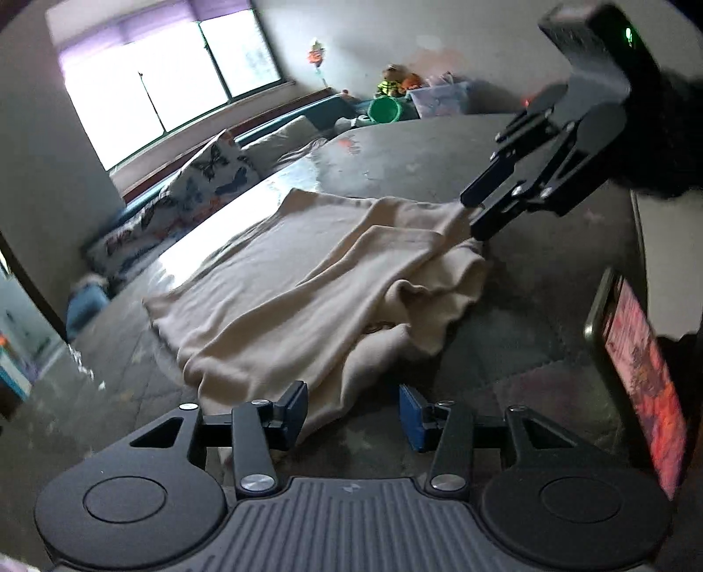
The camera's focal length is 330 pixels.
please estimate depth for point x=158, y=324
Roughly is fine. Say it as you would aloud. Thirty-three centimetres
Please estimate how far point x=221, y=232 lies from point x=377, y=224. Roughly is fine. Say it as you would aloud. Thirty-three centimetres
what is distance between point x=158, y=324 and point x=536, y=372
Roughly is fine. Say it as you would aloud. Thirty-seven centimetres
